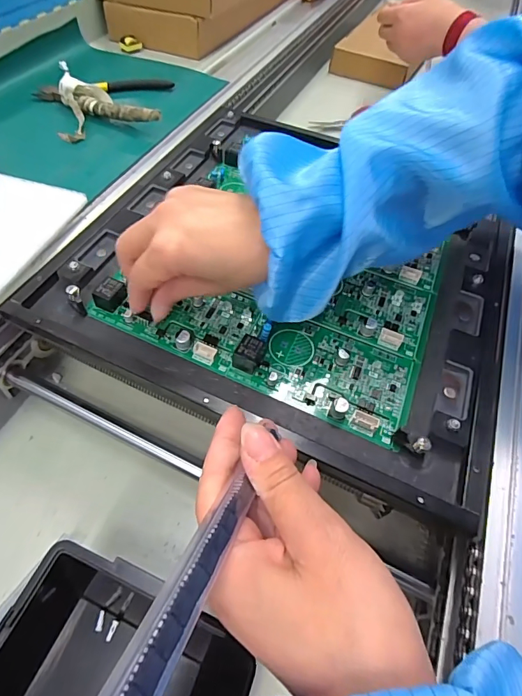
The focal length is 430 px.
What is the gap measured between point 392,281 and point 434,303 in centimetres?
3.6

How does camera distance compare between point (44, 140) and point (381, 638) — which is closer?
point (381, 638)

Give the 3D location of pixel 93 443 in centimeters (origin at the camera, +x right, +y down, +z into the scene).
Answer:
(-14.4, 8.0, 36.1)

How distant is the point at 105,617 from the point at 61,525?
0.235 ft

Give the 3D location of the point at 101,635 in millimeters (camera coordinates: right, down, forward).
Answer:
(-106, 187, 287)

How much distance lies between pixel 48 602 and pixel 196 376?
7.28 inches

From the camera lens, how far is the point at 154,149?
409 millimetres

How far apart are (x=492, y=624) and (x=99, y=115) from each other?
20.04 inches

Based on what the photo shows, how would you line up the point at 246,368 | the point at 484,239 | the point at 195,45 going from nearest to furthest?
the point at 246,368, the point at 484,239, the point at 195,45

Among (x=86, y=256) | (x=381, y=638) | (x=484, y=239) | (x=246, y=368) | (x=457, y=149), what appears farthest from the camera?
(x=484, y=239)

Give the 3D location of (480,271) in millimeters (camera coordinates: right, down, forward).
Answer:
(172, -62, 348)

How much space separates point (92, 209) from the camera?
1.183ft

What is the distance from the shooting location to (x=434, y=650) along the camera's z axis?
0.249 m

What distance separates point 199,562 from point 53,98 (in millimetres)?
502

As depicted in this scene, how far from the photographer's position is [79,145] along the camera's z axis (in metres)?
0.397

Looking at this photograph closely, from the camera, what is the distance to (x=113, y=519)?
331mm

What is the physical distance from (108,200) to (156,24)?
1.047 ft

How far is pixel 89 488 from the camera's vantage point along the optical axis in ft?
1.121

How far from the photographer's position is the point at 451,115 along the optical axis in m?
0.241

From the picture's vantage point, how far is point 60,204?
338mm

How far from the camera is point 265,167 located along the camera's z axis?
22.9 centimetres

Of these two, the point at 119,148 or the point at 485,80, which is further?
the point at 119,148
